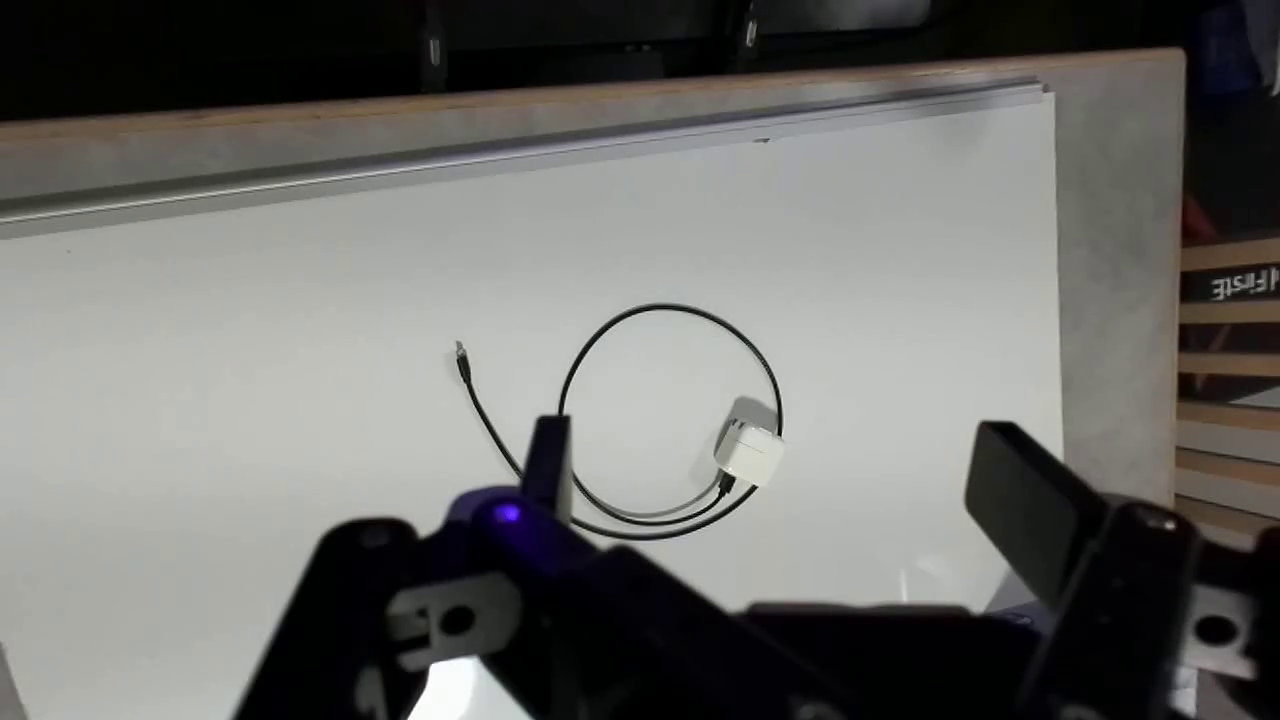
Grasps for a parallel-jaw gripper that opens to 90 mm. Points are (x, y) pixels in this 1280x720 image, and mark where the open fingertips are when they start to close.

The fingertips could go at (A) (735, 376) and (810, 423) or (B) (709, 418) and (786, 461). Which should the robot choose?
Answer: B

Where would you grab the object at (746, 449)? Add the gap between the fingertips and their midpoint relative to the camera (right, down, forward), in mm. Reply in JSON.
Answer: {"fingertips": [[725, 405], [767, 487]], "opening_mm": 87, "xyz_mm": [90, 72, 625]}

